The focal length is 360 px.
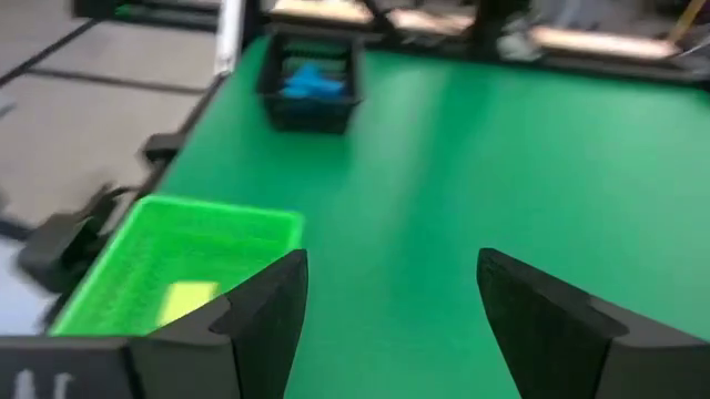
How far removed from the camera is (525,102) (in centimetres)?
48.7

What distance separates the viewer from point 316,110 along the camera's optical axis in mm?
374

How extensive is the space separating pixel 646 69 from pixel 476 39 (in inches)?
10.64

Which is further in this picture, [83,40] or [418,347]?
[83,40]

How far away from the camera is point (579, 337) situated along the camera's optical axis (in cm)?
6.2

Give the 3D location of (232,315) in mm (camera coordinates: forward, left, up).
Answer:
(64, 23, -21)

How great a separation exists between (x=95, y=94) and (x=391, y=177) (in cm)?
200.4

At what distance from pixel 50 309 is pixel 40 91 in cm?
213.0

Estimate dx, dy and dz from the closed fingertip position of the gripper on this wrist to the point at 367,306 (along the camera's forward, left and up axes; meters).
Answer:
(0.169, 0.002, -0.064)

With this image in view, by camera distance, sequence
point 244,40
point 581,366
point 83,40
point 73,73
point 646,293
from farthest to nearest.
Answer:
point 83,40 → point 73,73 → point 244,40 → point 646,293 → point 581,366

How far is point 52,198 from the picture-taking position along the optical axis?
132.1 cm

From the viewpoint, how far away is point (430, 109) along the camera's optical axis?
461 millimetres

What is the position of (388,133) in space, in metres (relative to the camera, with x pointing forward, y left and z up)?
(0.421, -0.038, 0.079)

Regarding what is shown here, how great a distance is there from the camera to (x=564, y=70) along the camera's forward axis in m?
0.547

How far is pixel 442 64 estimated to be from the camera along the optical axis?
541 mm

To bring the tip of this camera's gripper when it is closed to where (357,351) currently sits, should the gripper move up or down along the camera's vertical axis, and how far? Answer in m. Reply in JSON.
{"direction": "down", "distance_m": 0.090}

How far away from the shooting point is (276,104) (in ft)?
1.205

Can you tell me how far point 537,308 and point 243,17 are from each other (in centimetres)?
54.3

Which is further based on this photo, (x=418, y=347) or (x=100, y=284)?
(x=418, y=347)

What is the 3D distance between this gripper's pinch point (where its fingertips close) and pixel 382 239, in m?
0.214

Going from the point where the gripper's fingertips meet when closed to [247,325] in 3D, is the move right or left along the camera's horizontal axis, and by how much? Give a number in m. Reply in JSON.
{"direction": "left", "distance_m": 0.030}

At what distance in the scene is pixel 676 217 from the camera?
0.361 m

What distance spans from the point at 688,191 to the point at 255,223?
45.8 cm

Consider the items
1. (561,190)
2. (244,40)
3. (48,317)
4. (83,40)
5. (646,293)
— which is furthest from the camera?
(83,40)

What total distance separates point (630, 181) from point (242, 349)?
46.8cm

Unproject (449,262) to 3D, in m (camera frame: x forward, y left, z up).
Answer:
(0.310, -0.081, -0.053)

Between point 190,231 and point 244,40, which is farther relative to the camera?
point 244,40
